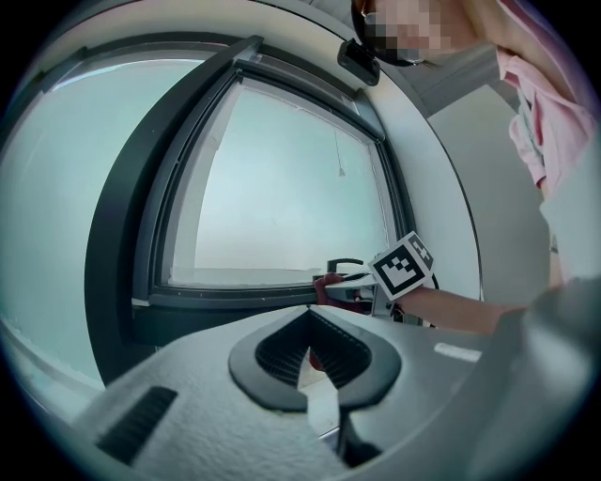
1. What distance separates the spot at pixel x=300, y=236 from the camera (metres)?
About 0.394 metres
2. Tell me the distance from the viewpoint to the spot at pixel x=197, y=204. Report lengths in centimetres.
About 28.0 centimetres
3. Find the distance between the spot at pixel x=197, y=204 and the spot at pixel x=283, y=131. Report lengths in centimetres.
About 38.4 centimetres
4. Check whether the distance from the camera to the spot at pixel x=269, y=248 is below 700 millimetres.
Yep
